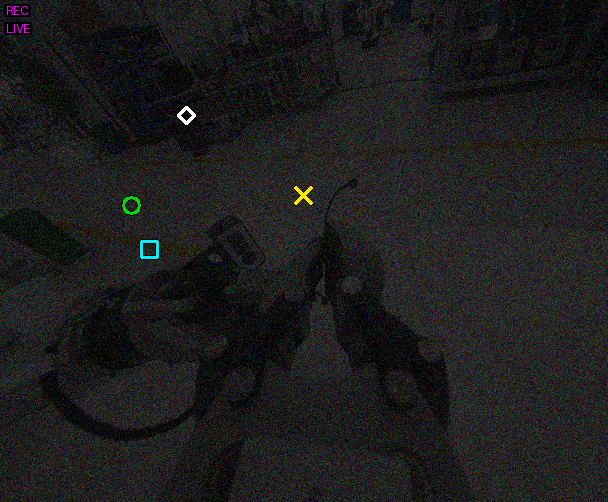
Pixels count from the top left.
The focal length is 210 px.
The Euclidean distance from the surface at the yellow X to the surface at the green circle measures 2.19 m.
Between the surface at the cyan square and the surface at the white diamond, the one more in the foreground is the surface at the cyan square.
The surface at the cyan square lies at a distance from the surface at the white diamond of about 2.68 m.
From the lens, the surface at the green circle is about 2.51 m away.
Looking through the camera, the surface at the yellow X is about 1.88 m away.
